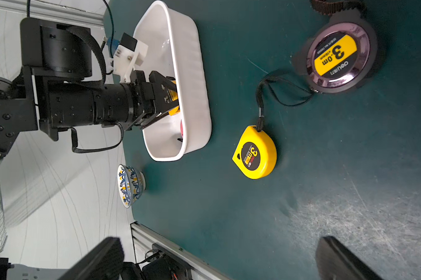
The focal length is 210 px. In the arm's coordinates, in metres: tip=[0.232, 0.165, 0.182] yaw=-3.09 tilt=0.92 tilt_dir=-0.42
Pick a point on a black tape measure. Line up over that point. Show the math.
Black tape measure: pixel (335, 53)
Where the gripper would land: (350, 175)
Gap right in the image ≈ -0.006 m
Gap up in the image ≈ 0.104 m
Image right, in the arm's axes = (cos(yaw), sin(yaw)) = (cos(-3.09), sin(-3.09)) = (-0.999, -0.052)
Image up, in the arm's axes = (-sin(yaw), cos(yaw)) = (0.052, -0.999)
Move = gap right * image right + gap up * image up = -0.006 * (-0.999, -0.052) + 0.104 * (0.052, -0.999) = (0.011, -0.104) m
New position = tip + move = (0.232, 0.165) + (0.011, -0.104) = (0.243, 0.061) m
Distance to move = sqrt(0.011^2 + (-0.104)^2) = 0.105 m
Already lined up (within 0.02 m)? 0.105 >= 0.02, so no
